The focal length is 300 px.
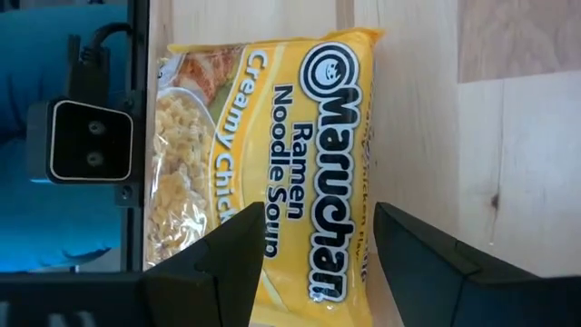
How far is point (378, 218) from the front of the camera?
10.2 cm

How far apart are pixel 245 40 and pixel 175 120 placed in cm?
6.4

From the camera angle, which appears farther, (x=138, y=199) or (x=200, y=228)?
(x=138, y=199)

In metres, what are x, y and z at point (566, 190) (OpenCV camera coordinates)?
(0.098, 0.009, 0.105)

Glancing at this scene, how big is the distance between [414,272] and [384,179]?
0.06 metres

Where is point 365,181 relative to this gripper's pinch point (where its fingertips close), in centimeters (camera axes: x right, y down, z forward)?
(1.7, -1.2, 0.5)

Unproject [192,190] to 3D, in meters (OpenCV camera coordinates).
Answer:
(-0.048, 0.012, 0.136)

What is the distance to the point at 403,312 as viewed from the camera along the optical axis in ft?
0.27

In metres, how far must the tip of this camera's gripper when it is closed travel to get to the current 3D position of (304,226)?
0.009

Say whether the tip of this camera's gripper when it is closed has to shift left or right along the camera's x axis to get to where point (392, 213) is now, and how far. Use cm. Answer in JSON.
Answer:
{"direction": "right", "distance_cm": 2.1}

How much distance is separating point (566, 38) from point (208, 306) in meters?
0.15

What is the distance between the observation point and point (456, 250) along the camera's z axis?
0.07 meters

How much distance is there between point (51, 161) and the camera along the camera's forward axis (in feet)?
0.50

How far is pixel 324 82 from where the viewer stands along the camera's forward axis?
11.6cm

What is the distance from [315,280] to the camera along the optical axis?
11.1cm

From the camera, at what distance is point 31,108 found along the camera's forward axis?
0.16 metres

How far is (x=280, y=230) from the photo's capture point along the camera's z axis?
0.382 feet

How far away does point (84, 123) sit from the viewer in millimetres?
165

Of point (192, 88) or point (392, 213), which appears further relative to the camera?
point (192, 88)

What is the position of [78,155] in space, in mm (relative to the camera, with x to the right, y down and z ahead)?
(-120, -5, 161)

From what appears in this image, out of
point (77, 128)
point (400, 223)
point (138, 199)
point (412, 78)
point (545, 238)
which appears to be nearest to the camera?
point (400, 223)

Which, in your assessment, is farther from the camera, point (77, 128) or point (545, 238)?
point (77, 128)

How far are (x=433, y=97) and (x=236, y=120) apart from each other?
0.282 feet

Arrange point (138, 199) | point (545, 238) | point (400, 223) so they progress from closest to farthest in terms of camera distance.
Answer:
point (400, 223) < point (545, 238) < point (138, 199)

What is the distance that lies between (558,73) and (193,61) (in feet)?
0.50

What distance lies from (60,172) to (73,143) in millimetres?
17

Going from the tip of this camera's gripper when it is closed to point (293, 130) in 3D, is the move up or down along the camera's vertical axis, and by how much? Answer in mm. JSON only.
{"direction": "up", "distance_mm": 32}
